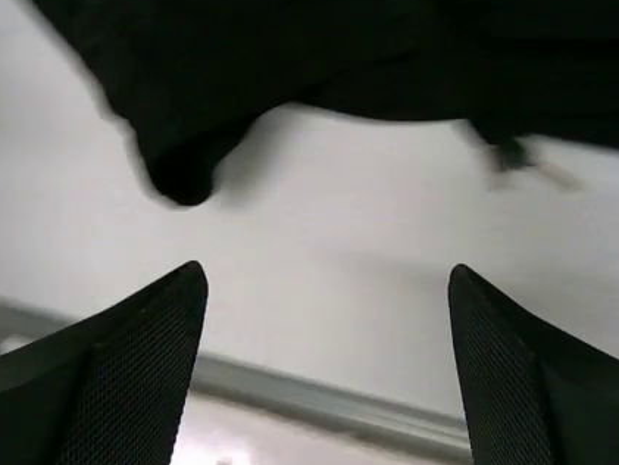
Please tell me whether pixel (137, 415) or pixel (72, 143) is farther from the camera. Depth comparison of pixel (137, 415) and pixel (72, 143): the farther is pixel (72, 143).
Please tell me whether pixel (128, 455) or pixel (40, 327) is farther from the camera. Depth comparison of pixel (128, 455) and pixel (40, 327): the farther is pixel (40, 327).
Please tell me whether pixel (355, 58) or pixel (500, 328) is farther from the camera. Depth comparison of pixel (355, 58) and pixel (500, 328): the farther is pixel (355, 58).
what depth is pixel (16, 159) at Pixel (16, 159) has a depth from the camera of 39.9 cm.
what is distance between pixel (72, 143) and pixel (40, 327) The 3D distance between pixel (72, 143) and pixel (40, 327) comes to 16.3 cm.
